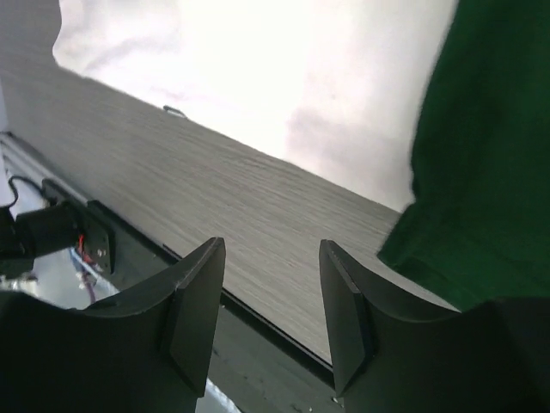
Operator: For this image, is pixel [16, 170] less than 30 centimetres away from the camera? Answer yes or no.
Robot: no
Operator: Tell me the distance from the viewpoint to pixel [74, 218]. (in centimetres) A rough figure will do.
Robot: approx. 45 centimetres
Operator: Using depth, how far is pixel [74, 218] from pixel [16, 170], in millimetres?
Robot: approx. 271 millimetres
